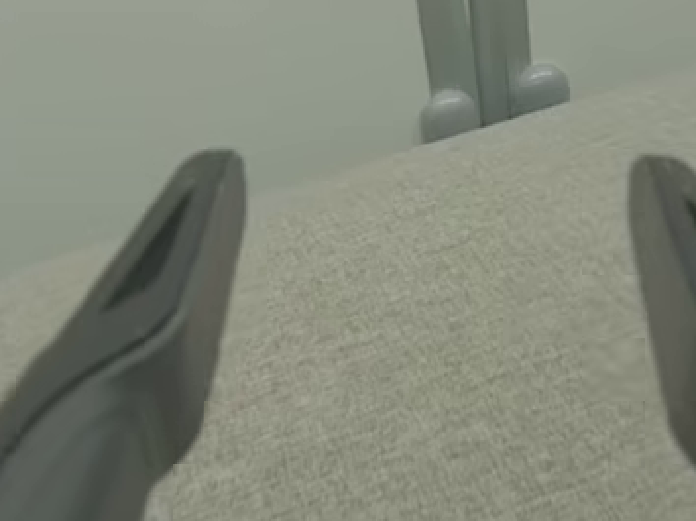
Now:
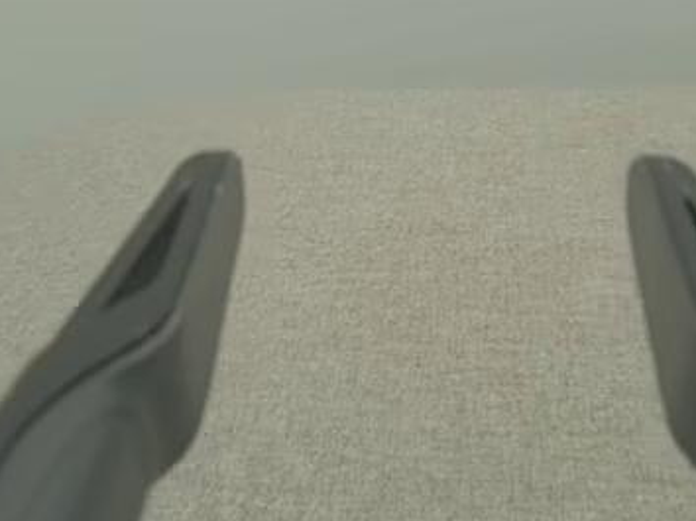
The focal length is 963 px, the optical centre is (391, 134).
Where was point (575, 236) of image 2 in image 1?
out of view
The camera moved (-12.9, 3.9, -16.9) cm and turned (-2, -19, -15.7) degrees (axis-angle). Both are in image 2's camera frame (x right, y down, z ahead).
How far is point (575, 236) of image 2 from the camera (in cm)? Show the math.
In image 1: out of view, so can't triangulate
Depth ≈ 35.6 cm
